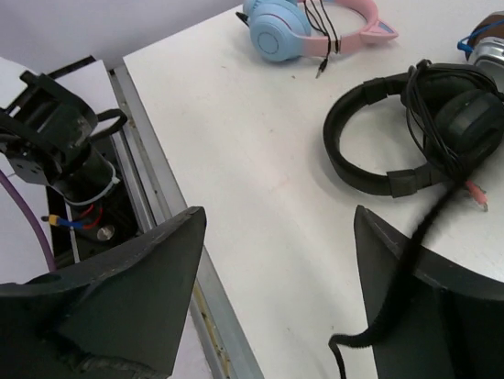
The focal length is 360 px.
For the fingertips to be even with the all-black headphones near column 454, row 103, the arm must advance 0.187 m.
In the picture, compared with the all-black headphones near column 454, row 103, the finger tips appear lower.
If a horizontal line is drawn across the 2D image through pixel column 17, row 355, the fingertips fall above it.
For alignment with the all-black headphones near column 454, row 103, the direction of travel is right.
